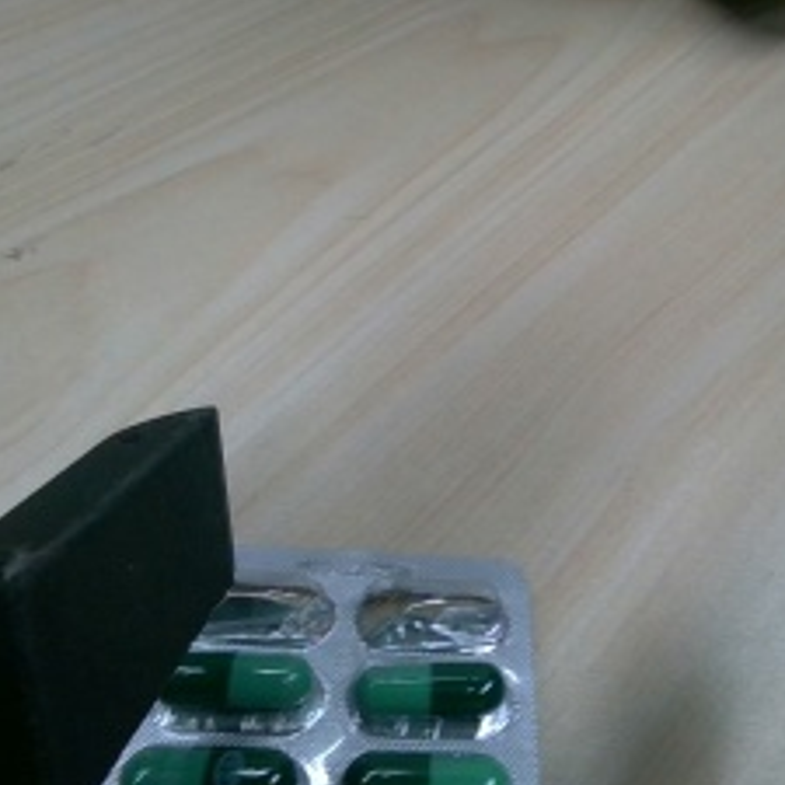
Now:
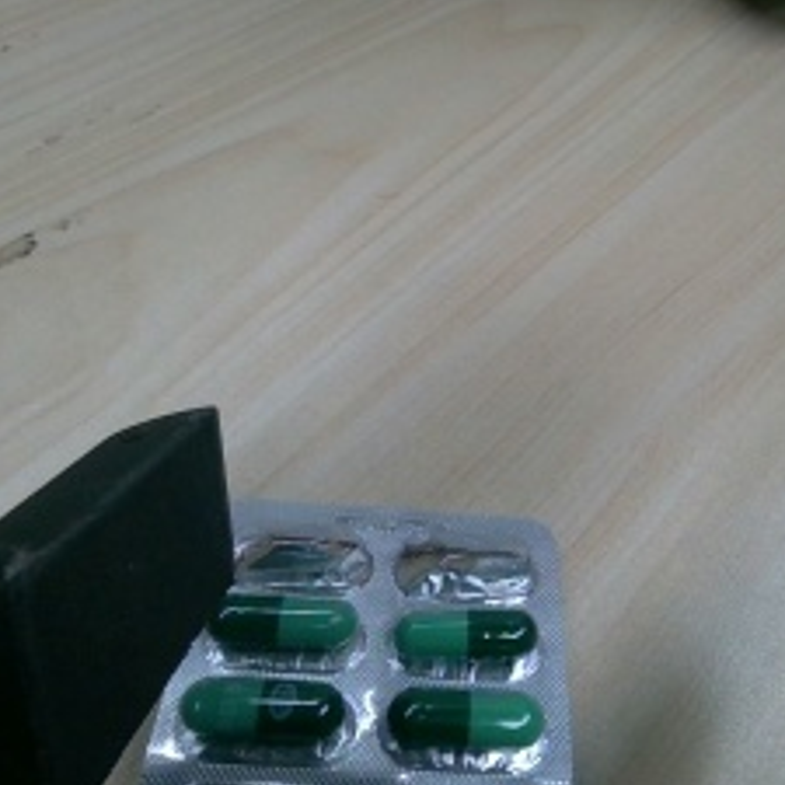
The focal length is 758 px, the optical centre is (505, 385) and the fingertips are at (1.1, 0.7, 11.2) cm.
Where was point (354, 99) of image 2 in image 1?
[322, 117]
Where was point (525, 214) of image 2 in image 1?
[499, 234]
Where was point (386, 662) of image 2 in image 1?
[345, 720]
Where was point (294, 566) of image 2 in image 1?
[250, 618]
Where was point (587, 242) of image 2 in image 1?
[565, 263]
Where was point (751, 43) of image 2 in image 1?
[735, 52]
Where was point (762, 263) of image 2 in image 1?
[746, 281]
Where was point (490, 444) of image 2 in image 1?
[460, 480]
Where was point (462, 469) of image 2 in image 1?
[430, 507]
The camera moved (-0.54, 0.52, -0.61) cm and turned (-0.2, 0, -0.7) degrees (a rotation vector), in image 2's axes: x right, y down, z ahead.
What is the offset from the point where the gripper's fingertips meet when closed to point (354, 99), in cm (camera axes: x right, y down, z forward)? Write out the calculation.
In image 1: (322, 117)
Lens distortion: small
Without the rotation = (322, 117) rotated by (0.2, 0, 0.7) degrees = (325, 112)
Parallax in x = 325 − 354 = -29 px
Pixels from centre = 325 − 505 = -180 px
Depth = (focal length × move right − pixels from centre × move ahead) / parallax = (758 × (-0.54) − (-180) × (-0.61)) / (-29) = (-409.32 − 109.8) / (-29) = -519.12 / (-29) = 17.9 cm
Right of the camera = (x − centre x) × depth / focal length = (354 − 505) × 17.9 / 758 = -3.6 cm
Down from the camera = (y − centre y) × depth / focal length = (99 − 385) × 17.9 / 758 = -6.8 cm
Offset = (right, down, depth) − fingertips = (-3.6, -6.8, 17.9) − (1.1, 0.7, 11.2) = (-4.7, -7.5, 6.7) cm
Would closing now pinch that exact spot? no
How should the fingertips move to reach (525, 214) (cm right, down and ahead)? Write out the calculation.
In image 1: (499, 234)
Lens distortion: small
Without the rotation = (499, 234) rotated by (0.2, 0, 0.7) degrees = (501, 231)
Parallax in x = 501 − 525 = -24 px
Pixels from centre = 501 − 505 = -4 px
Depth = (focal length × move right − pixels from centre × move ahead) / parallax = (758 × (-0.54) − (-4) × (-0.61)) / (-24) = (-409.32 − 2.44) / (-24) = -411.76 / (-24) = 17.2 cm
Right of the camera = (x − centre x) × depth / focal length = (525 − 505) × 17.2 / 758 = 0.5 cm
Down from the camera = (y − centre y) × depth / focal length = (214 − 385) × 17.2 / 758 = -3.9 cm
Offset = (right, down, depth) − fingertips = (0.5, -3.9, 17.2) − (1.1, 0.7, 11.2) = (-0.6, -4.6, 6.0) cm
Would closing now pinch that exact spot? no
